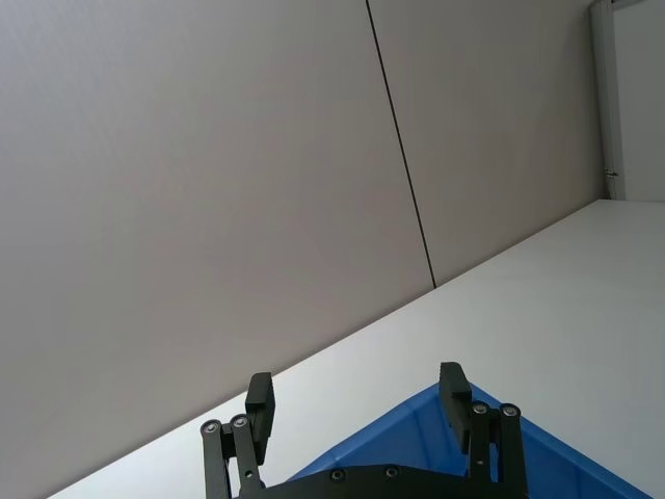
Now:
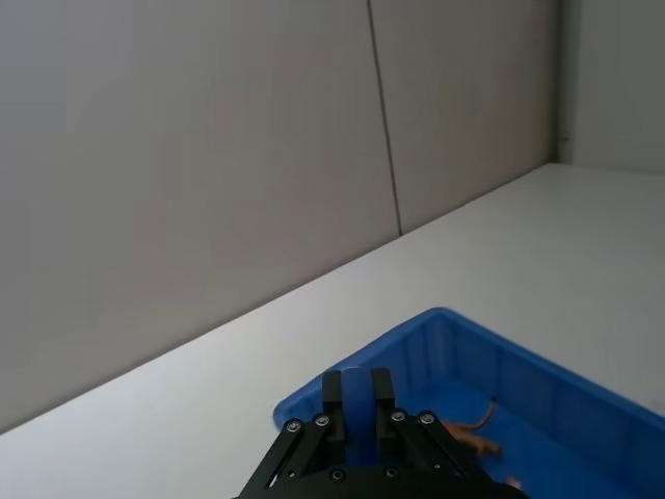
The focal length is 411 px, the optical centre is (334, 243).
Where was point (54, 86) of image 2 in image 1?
[92, 178]
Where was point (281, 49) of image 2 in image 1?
[297, 120]
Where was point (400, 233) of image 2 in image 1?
[434, 285]
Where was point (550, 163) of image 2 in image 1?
[600, 200]
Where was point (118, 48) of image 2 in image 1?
[146, 138]
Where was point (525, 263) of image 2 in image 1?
[566, 317]
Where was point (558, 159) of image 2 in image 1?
[609, 194]
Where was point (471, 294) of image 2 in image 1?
[504, 355]
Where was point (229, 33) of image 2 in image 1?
[246, 112]
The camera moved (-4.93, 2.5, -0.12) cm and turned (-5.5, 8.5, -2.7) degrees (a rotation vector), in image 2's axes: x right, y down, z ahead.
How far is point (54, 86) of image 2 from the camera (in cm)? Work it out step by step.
Same point in image 1: (92, 178)
Lens distortion: small
Without the rotation = (92, 178) rotated by (5.5, -8.5, 2.7) degrees = (-1, 113)
Disparity in x = -1 − 54 = -55 px
Pixels from centre = -1 − 334 = -335 px
Depth = (focal length × move right − pixels from centre × move ahead) / disparity = (411 × (-4.93) − (-335) × (-0.12)) / (-55) = (-2026.23 − 40.2) / (-55) = -2066.43 / (-55) = 37.6 cm
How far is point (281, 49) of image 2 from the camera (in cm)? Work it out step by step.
Same point in image 1: (297, 120)
Lens distortion: small
Without the rotation = (297, 120) rotated by (5.5, -8.5, 2.7) degrees = (239, 69)
Disparity in x = 239 − 281 = -42 px
Pixels from centre = 239 − 334 = -95 px
Depth = (focal length × move right − pixels from centre × move ahead) / disparity = (411 × (-4.93) − (-95) × (-0.12)) / (-42) = (-2026.23 − 11.4) / (-42) = -2037.63 / (-42) = 48.5 cm
